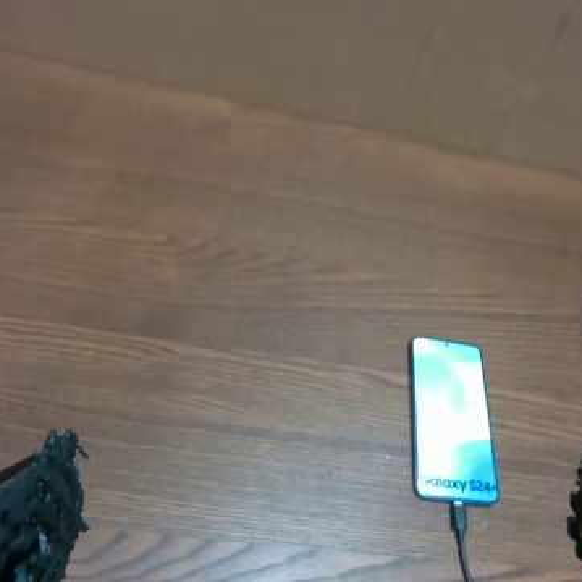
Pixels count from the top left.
<question>From end to end, how long is the phone at (455, 453), in millimeters?</question>
<answer>About 154mm.</answer>
